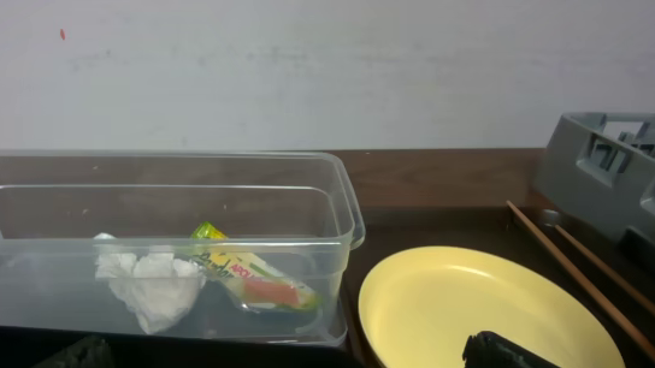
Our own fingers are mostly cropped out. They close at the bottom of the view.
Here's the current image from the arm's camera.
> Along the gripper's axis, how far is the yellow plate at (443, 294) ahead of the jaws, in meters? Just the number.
0.210
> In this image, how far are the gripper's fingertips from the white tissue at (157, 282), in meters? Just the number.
0.183
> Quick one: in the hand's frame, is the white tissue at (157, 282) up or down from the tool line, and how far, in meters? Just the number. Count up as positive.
-0.079
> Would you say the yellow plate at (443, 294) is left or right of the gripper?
right
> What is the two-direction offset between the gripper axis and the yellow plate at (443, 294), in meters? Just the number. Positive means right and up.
(0.139, -0.141)
